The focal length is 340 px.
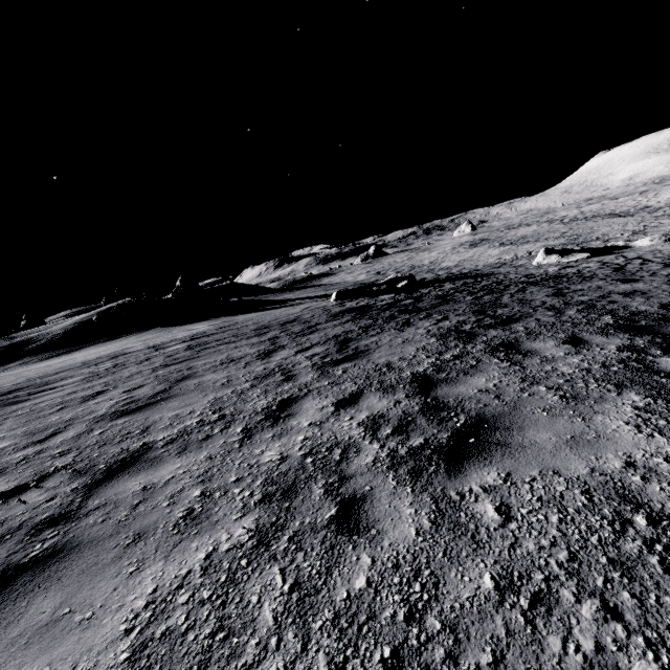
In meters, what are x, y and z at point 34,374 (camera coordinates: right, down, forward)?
(-12.97, 1.69, 14.44)

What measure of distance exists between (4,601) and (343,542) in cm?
245

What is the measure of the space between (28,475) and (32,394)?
7685 mm

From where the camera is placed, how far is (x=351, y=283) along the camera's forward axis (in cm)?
5056

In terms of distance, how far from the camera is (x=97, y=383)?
9516mm

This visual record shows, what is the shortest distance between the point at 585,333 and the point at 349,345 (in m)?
4.81

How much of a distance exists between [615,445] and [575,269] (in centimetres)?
1912

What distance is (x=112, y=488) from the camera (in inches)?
144

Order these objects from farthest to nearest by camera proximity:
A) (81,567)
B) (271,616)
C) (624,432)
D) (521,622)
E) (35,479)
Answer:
(35,479), (624,432), (81,567), (271,616), (521,622)

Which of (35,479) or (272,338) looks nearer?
(35,479)

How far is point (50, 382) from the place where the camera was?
11500mm

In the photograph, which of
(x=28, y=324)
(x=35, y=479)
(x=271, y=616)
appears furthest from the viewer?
(x=28, y=324)

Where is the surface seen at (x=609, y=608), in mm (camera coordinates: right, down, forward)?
(1356, 1351, 1653)

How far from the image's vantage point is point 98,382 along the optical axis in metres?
9.65

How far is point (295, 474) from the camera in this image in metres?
3.29

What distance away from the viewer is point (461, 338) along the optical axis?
7238 mm

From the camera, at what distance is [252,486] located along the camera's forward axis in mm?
3227

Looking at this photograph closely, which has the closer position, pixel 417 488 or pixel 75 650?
pixel 75 650

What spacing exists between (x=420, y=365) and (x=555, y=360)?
6.60 feet

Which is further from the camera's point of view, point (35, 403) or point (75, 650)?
point (35, 403)

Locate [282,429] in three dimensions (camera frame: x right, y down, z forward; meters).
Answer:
(-0.68, 1.23, 4.34)

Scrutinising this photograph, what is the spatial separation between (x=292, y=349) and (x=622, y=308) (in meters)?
7.90

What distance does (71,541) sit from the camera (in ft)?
9.50
